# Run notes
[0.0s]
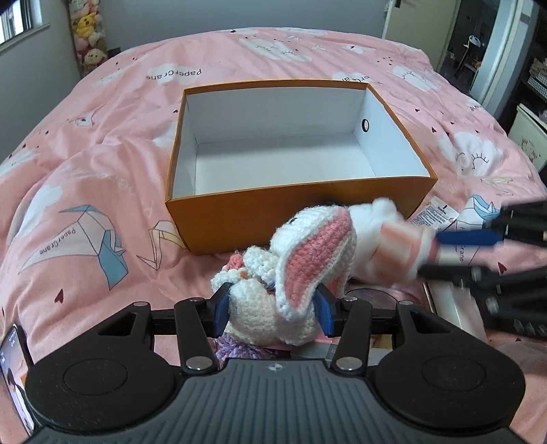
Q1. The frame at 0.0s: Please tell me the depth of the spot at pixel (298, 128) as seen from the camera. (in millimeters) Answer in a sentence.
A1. The estimated depth of the spot at pixel (298, 128) from the camera is 423 mm.

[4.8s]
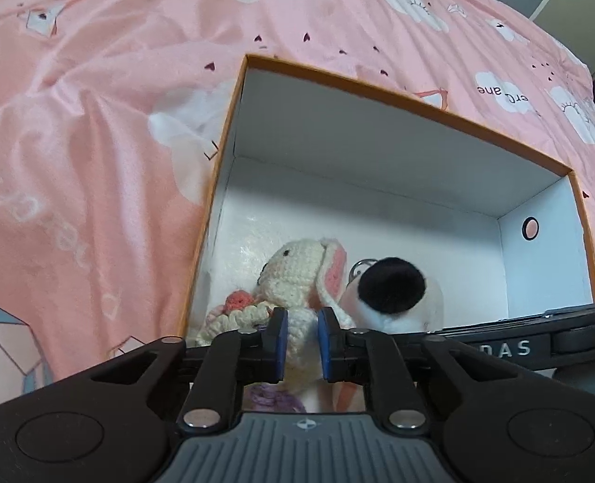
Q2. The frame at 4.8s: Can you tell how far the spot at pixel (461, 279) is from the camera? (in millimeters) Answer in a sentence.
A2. Along the camera's viewing axis, the spot at pixel (461, 279) is 308 mm out.

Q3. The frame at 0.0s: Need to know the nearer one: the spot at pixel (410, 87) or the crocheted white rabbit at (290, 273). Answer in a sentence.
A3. Looking at the spot at pixel (410, 87) and the crocheted white rabbit at (290, 273), the camera sits closer to the crocheted white rabbit at (290, 273).

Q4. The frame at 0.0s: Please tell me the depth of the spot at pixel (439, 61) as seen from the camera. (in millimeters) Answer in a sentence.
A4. From where the picture was taken, the spot at pixel (439, 61) is about 1785 mm away.

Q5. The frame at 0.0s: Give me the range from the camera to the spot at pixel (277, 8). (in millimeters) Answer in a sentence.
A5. The spot at pixel (277, 8) has a depth from the camera of 1434 mm.

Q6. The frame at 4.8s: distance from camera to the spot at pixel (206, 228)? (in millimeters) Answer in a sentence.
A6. Looking through the camera, the spot at pixel (206, 228) is about 163 mm away.

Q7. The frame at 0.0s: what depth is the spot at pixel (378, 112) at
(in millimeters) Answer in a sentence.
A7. As far as I can tell, the spot at pixel (378, 112) is 349 mm from the camera.

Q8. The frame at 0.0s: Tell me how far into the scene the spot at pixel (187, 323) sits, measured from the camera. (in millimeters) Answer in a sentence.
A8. The range from the camera to the spot at pixel (187, 323) is 80 mm.

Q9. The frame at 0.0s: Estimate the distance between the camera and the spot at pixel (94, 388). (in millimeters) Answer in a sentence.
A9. The camera's distance to the spot at pixel (94, 388) comes out to 41 mm.

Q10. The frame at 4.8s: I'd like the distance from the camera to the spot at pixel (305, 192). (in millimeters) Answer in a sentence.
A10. In camera coordinates, the spot at pixel (305, 192) has a depth of 300 mm.

